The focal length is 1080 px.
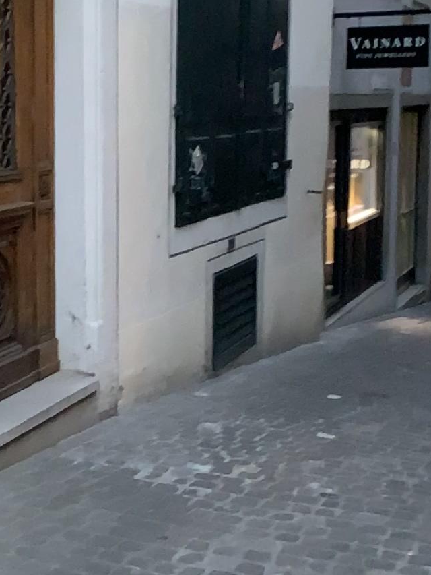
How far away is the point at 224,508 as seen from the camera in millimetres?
4109

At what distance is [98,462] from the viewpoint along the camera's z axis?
4.59 m

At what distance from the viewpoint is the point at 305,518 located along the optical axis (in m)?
4.06

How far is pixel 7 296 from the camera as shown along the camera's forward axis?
482 centimetres
